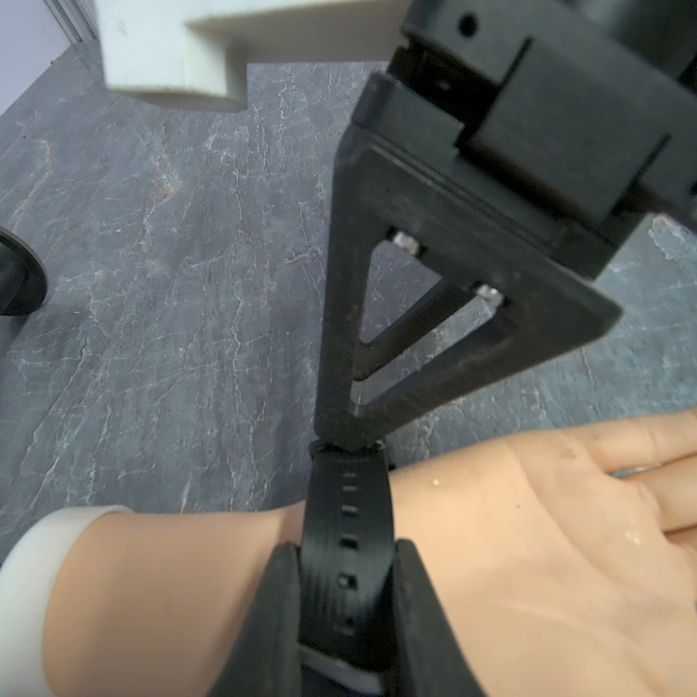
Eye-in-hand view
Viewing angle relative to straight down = 33°
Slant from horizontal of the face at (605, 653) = 23°
